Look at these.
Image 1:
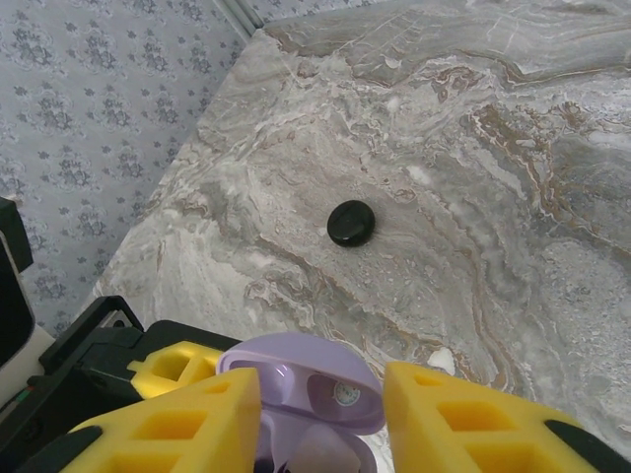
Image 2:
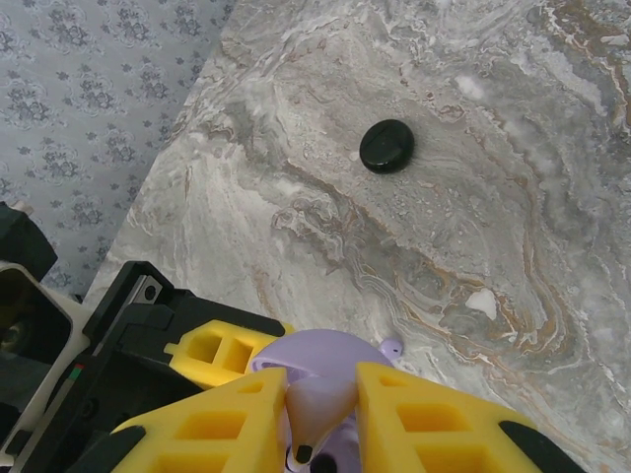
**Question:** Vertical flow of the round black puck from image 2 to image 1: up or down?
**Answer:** Down.

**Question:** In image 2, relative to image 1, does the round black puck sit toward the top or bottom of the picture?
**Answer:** Top.

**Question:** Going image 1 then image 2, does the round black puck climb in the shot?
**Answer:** Yes.

